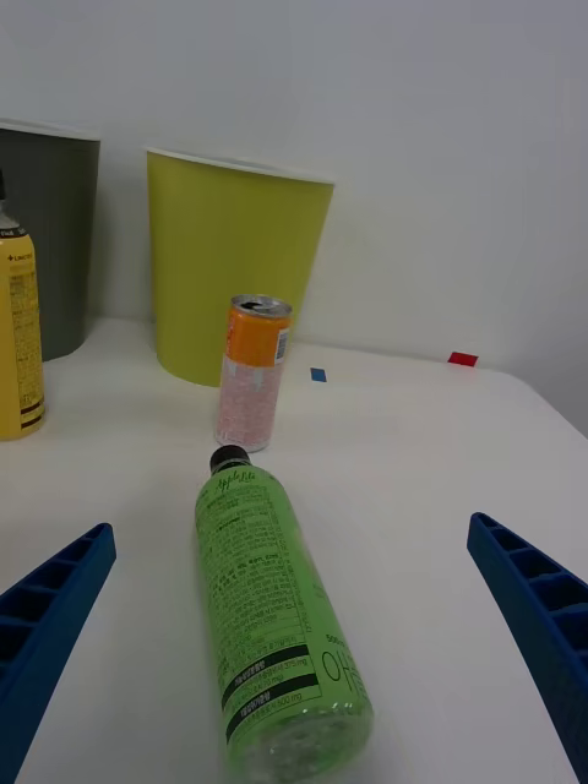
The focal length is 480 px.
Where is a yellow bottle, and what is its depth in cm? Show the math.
Position in the image: (18, 337)
Opposite edges: (22, 228), (22, 436)
Size in pixels = 436 - 228 = 208 px
Real size ~ 16.7 cm
Depth = focal length * real size / size in pixels = 480 * 16.7 / 208 = 38.5 cm
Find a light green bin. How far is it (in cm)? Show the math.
Position in the image: (232, 265)
Opposite edges: (207, 385), (241, 164)
Size in pixels = sqrt((241 - 207)**2 + (385 - 164)**2) = 224 px
Real size ~ 23.2 cm
Depth = focal length * real size / size in pixels = 480 * 23.2 / 224 = 49.7 cm
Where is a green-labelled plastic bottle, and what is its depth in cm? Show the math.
Position in the image: (270, 602)
Opposite edges: (207, 625), (330, 605)
Size in pixels = sqrt((330 - 207)**2 + (625 - 605)**2) = 125 px
Real size ~ 6.4 cm
Depth = focal length * real size / size in pixels = 480 * 6.4 / 125 = 24.6 cm
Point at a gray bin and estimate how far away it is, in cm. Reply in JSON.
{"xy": [49, 232], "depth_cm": 46.2}
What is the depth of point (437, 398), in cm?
62.3
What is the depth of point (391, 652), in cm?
28.5
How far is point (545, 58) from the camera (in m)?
0.55
